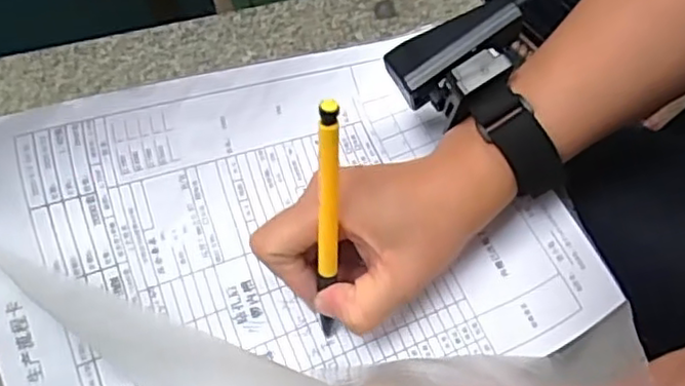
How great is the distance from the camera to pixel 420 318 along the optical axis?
0.35 m

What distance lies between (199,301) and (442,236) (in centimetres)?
12.8

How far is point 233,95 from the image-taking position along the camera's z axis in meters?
0.36

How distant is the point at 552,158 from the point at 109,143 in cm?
21.8

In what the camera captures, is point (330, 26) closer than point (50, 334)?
No

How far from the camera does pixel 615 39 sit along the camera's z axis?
1.065 feet

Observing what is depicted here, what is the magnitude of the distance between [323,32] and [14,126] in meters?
0.21

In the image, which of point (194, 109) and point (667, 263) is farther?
point (667, 263)

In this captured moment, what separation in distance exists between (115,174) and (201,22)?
15.4cm

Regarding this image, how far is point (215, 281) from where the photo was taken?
350 mm

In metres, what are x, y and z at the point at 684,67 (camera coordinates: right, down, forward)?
(0.164, -0.060, 0.323)

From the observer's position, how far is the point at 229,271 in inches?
13.92

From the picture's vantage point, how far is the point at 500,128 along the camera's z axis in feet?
1.09

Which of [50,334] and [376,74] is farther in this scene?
[376,74]

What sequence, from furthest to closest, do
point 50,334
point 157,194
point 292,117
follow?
point 292,117, point 157,194, point 50,334

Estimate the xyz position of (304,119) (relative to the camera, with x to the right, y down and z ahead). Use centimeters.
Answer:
(-2.2, -4.2, 38.9)

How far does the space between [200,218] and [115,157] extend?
0.175 feet

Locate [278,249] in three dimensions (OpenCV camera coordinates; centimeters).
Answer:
(-3.0, 2.6, 31.0)

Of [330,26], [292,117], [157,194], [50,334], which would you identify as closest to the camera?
[50,334]

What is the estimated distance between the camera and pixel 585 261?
348mm

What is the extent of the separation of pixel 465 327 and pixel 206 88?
184 mm

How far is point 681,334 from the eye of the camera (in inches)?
15.52

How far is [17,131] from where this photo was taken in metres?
0.29
